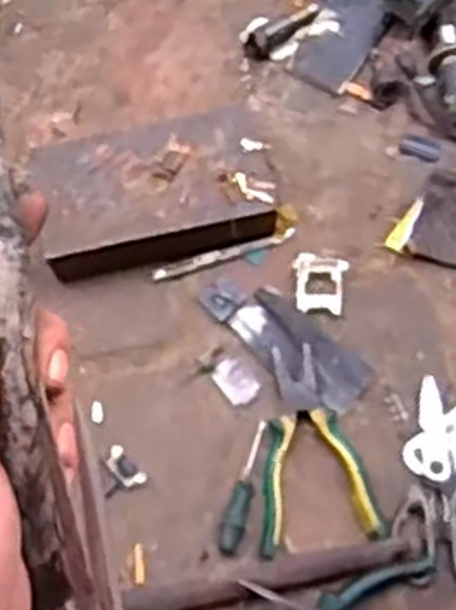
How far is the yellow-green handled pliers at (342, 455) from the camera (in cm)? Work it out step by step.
Opposite edges: (274, 419), (273, 558)
Real span parallel to the image plane ≈ 12.5 cm
Span in pixels = √((274 − 273)² + (558 − 419)²) = 139 px
Focal length ≈ 1050 px
Depth = focal length × real span / span in pixels = 1050 × 12.5 / 139 = 94.4 cm
